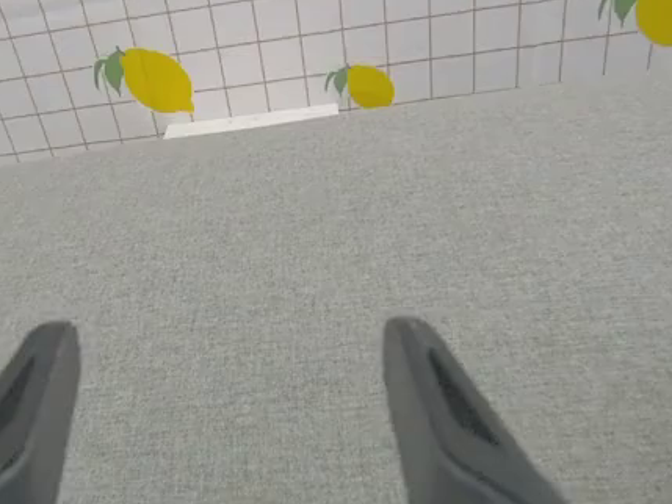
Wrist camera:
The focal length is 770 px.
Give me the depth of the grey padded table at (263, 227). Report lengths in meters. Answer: 0.343
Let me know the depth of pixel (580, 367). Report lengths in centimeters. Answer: 25.3
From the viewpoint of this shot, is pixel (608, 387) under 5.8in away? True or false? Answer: false
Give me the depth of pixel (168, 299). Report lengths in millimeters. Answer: 307
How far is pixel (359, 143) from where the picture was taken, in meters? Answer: 0.411
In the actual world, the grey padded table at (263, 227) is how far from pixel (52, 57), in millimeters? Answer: 704
